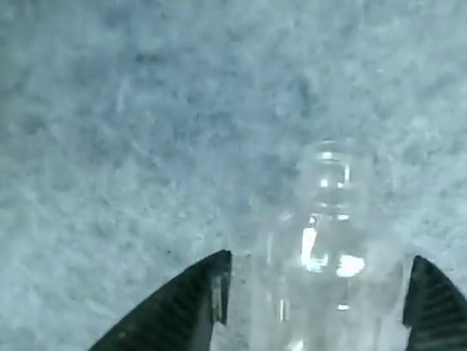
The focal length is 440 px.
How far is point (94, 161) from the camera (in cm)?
13.6
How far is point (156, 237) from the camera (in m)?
0.146
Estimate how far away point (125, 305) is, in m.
0.158
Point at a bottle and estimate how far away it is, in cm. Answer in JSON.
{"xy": [325, 290], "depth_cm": 14.3}
